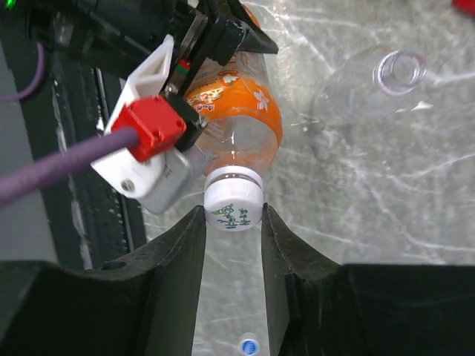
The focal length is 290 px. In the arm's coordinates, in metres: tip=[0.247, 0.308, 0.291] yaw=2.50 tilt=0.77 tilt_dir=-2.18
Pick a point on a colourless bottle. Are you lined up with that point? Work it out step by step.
Colourless bottle: pixel (371, 89)
Where the gripper would land, going straight down: (232, 212)
Error right in the image: about 0.102 m
Error up in the image: about 0.077 m
Image right, in the arm's axes = (cos(yaw), sin(yaw)) = (cos(2.50), sin(2.50)) = (-0.801, 0.598)
Image up, in the arm's axes = (-sin(yaw), cos(yaw)) = (-0.598, -0.801)
Move = error right * image right + error up * image up = 0.102 * (-0.801, 0.598) + 0.077 * (-0.598, -0.801) = (-0.128, -0.001) m
Goal = tip + move = (0.247, 0.308) + (-0.128, -0.001) = (0.119, 0.307) m
Distance to move = sqrt((-0.128)^2 + (-0.001)^2) = 0.128 m
Lined up (within 0.02 m)? 0.128 >= 0.02, so no
